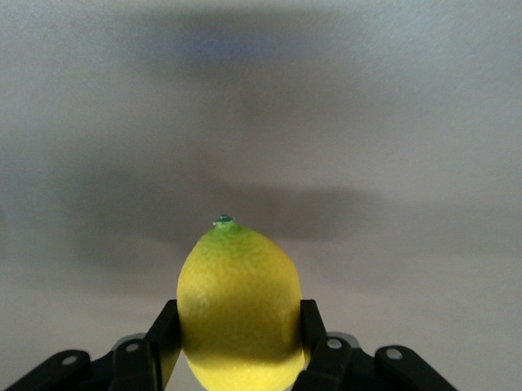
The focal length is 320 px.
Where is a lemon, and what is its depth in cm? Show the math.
Pixel: (238, 281)
Edge pixels: (178, 305), (299, 301)
Apparent span = sqrt((299 - 178)^2 + (305 - 301)^2) = 121 px
Physical span: about 5.3 cm
Distance = focal length * physical span / apparent span = 320 * 5.3 / 121 = 14.0 cm
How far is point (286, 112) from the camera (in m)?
0.186
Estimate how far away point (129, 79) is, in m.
0.189
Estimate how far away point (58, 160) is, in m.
0.223
